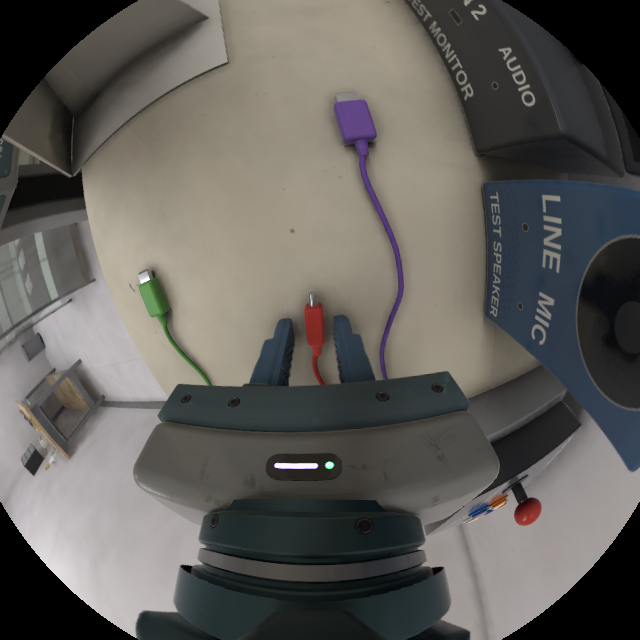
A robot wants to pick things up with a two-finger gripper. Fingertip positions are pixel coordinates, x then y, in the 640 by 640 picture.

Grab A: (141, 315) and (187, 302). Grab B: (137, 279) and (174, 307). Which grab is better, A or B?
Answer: A

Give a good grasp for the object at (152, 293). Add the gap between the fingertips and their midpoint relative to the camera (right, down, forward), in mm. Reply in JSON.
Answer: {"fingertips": [[142, 320], [188, 297]], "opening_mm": 63, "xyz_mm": [-130, -9, 152]}

